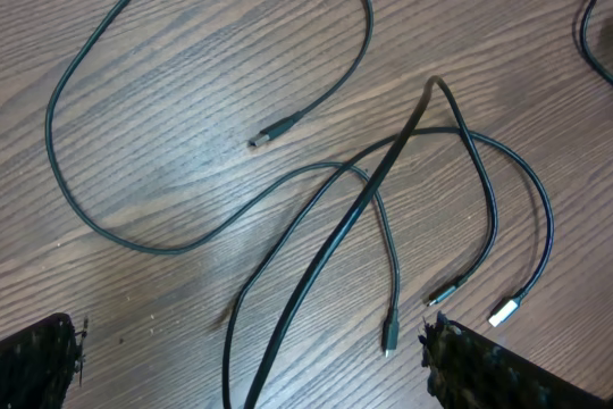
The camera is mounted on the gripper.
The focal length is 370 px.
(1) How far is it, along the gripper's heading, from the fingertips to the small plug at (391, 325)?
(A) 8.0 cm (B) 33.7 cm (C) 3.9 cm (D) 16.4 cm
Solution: D
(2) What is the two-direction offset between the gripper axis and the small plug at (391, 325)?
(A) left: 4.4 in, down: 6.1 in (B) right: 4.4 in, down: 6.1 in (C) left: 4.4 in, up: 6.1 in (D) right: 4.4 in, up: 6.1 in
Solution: B
